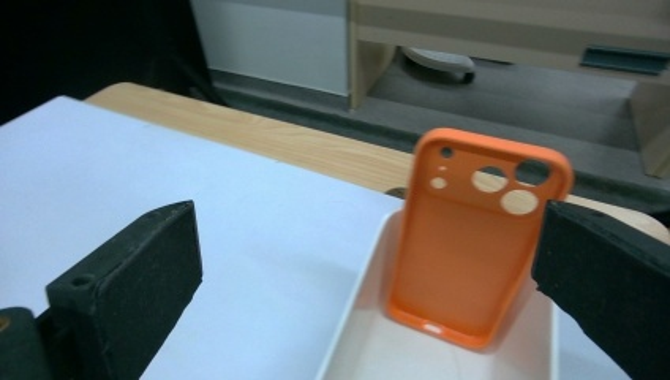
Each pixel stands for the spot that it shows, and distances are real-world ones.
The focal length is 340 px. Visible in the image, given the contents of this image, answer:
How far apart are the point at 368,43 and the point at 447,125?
498mm

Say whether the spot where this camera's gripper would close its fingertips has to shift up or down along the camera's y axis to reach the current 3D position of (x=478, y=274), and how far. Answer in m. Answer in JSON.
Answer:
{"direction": "down", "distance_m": 0.046}

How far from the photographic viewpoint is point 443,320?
9.66 inches

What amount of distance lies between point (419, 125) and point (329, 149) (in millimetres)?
1138

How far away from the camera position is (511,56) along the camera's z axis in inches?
45.66

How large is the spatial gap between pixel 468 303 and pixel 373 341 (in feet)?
0.237

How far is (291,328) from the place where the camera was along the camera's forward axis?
0.260 metres

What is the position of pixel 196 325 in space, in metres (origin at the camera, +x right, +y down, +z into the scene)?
(-0.107, 0.105, 0.265)

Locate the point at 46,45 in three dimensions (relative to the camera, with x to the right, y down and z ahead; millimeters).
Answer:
(-847, -425, 1004)

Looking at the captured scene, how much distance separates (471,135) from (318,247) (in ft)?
0.599

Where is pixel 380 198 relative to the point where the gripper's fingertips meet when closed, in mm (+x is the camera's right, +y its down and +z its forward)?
(38, 3, 240)

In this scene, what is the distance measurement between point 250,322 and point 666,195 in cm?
150.2

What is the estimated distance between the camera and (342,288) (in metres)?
0.282

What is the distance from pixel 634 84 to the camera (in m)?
1.595

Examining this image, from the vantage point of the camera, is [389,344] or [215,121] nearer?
[389,344]

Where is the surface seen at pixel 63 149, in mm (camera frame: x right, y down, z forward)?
(-346, -51, 435)

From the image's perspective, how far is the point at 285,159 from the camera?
436mm

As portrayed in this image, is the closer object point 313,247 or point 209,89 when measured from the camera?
point 313,247

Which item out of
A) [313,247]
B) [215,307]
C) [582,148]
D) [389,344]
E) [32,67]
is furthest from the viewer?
[582,148]

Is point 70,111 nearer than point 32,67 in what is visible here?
Yes

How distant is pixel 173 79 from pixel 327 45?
2.300 feet

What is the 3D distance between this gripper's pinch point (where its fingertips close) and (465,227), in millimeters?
107

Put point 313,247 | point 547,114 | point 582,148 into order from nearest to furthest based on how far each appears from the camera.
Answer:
point 313,247
point 582,148
point 547,114

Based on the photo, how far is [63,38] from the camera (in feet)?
3.418

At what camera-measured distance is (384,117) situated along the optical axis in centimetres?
155.3

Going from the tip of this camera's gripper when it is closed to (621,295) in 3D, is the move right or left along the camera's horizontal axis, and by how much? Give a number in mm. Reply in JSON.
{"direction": "right", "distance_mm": 48}

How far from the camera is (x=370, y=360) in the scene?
237 millimetres
